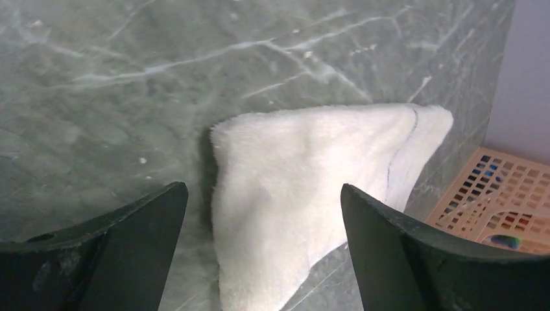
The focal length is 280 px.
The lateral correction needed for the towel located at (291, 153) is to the right.
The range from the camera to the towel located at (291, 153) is 19.3 centimeters.
